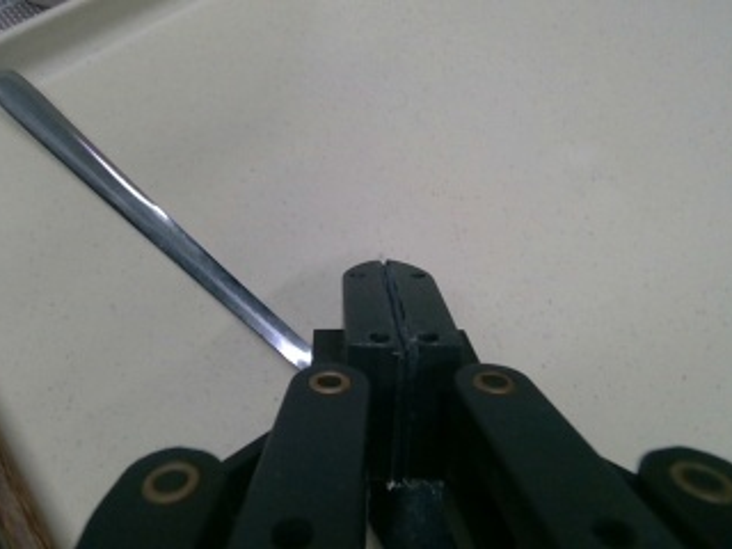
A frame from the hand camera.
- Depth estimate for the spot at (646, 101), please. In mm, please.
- In camera coordinates, the spot at (646, 101) has a depth of 151 millimetres.
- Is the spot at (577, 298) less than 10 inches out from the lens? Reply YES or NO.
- YES
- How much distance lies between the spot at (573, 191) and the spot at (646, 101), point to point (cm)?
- The estimated distance from the spot at (646, 101) to the spot at (573, 191) is 4.3 centimetres.
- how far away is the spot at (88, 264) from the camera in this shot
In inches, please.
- The spot at (88, 264) is at a depth of 4.5 inches.
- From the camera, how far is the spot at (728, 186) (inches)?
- The camera sees the spot at (728, 186) at a depth of 5.5 inches.
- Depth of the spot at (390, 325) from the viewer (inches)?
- The spot at (390, 325) sits 3.2 inches from the camera.
